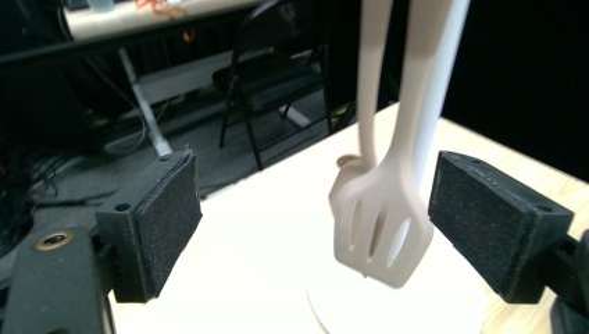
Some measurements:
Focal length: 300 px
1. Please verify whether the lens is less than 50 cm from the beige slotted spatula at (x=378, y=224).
Yes
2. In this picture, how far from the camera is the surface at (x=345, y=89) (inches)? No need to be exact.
About 64 in from the camera.
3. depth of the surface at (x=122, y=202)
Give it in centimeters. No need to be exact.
Estimated at 7 cm.
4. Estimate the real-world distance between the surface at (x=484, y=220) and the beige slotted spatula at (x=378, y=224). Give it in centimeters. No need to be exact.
The distance is about 14 cm.
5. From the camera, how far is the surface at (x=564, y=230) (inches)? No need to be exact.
3 in.
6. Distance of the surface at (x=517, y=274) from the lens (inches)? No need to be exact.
About 3 in.
